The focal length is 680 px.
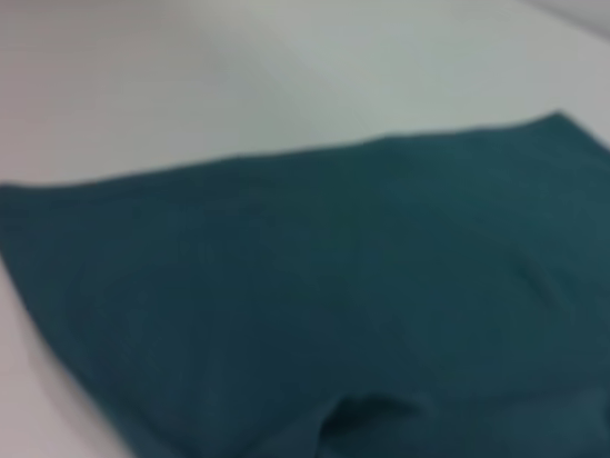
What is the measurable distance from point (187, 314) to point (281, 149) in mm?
207

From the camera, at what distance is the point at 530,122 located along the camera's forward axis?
0.645 m

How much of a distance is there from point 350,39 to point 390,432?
1.828 feet

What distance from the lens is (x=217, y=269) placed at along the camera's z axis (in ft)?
1.292

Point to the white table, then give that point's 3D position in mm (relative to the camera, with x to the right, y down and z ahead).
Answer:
[231, 66], at (-71, -158, 660)

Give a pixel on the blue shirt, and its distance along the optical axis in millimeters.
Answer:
(331, 300), 386 millimeters

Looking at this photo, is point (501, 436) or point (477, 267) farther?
point (477, 267)

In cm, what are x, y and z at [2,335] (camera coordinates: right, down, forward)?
(-14.8, 5.2, 33.3)

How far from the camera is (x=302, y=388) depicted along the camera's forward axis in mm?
329

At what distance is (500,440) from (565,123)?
1.374ft

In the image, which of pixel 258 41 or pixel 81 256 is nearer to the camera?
pixel 81 256

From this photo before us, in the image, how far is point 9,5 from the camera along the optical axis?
70.9 cm

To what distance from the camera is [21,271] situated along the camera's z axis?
37.0 centimetres

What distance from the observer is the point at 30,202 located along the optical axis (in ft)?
1.390

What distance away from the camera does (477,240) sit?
459 millimetres

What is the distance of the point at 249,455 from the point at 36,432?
91 millimetres

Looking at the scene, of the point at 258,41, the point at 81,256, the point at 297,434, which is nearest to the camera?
the point at 297,434

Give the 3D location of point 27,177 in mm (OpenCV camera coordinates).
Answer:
(-183, -34, 449)

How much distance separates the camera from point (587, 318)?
40.6 centimetres
